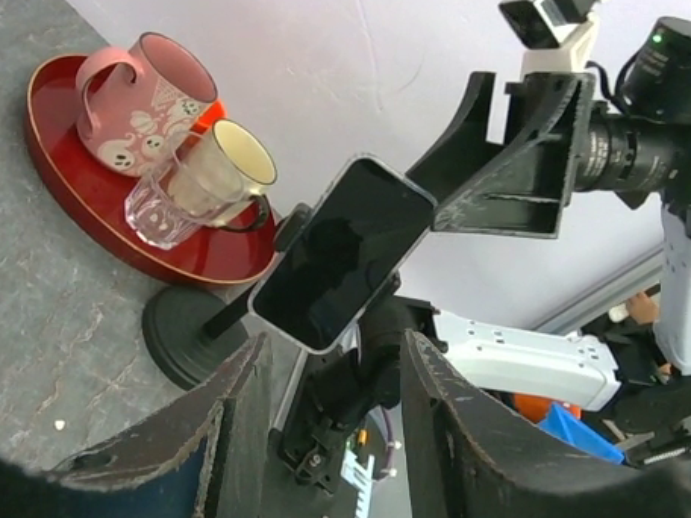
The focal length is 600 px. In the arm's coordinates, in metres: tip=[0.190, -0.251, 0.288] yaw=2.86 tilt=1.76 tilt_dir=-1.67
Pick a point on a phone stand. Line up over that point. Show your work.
Phone stand: at (190, 337)
Going straight down, the gripper lands: below the image
Error right in the image ≈ 0.070 m
Error up in the image ≈ 0.271 m
Image right, in the arm's axes = (cos(yaw), sin(yaw)) = (cos(2.86), sin(2.86)) = (-0.961, 0.278)
Image up, in the arm's axes = (-sin(yaw), cos(yaw)) = (-0.278, -0.961)
Move = error right × image right + error up × image up = 0.070 × (-0.961, 0.278) + 0.271 × (-0.278, -0.961) = (-0.143, -0.241) m
Goal = tip + move = (0.190, -0.251) + (-0.143, -0.241) = (0.047, -0.492) m
Length of the move = √((-0.143)² + (-0.241)²) = 0.280 m
Lined up before moving (within 0.02 m)? 0.280 ≥ 0.02, so no
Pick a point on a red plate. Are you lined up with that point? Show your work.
Red plate: at (99, 215)
Going straight down, the gripper lands: below the image
Error right in the image ≈ -0.044 m
Error up in the image ≈ 0.354 m
Image right, in the arm's axes = (cos(yaw), sin(yaw)) = (cos(2.86), sin(2.86)) = (-0.961, 0.278)
Image up, in the arm's axes = (-sin(yaw), cos(yaw)) = (-0.278, -0.961)
Move = error right × image right + error up × image up = -0.044 × (-0.961, 0.278) + 0.354 × (-0.278, -0.961) = (-0.056, -0.352) m
Goal = tip + move = (0.190, -0.251) + (-0.056, -0.352) = (0.134, -0.603) m
Length of the move = √((-0.056)² + (-0.352)²) = 0.356 m
Lined up (within 0.02 m)? 0.356 ≥ 0.02, so no
